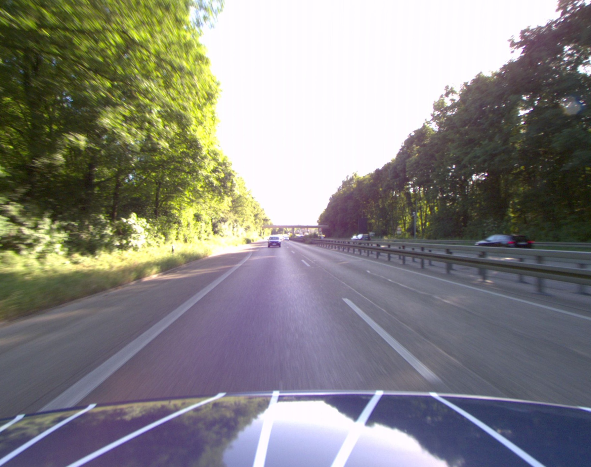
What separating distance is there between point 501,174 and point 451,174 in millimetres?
4808

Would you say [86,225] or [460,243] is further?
[460,243]

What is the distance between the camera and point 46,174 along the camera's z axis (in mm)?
14757

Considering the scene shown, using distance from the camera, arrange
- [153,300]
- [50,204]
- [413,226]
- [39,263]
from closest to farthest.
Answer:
[153,300] < [39,263] < [50,204] < [413,226]

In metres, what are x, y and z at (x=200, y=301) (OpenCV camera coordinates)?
(-2.53, 1.79, 7.84)

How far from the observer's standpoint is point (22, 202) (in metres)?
13.5

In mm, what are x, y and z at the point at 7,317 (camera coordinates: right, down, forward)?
(-5662, 1638, 5598)

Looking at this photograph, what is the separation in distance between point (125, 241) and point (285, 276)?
1141cm

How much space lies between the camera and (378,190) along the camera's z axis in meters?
72.4

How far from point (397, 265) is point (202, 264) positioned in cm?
1111

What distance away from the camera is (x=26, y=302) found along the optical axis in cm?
625

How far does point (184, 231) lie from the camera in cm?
3013

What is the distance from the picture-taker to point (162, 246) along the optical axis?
23561mm

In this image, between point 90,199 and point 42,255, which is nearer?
point 42,255

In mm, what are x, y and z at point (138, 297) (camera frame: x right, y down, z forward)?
(-4530, 1853, 8477)

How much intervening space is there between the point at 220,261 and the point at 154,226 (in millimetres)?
7261

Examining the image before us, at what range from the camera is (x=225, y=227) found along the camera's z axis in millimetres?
53854

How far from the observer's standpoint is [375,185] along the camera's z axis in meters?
71.5

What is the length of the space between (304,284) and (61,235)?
1041cm

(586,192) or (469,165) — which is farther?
(469,165)

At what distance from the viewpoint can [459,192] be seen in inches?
1638

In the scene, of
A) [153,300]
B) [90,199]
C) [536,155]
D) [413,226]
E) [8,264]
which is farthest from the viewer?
[413,226]

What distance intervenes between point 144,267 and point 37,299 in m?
6.14
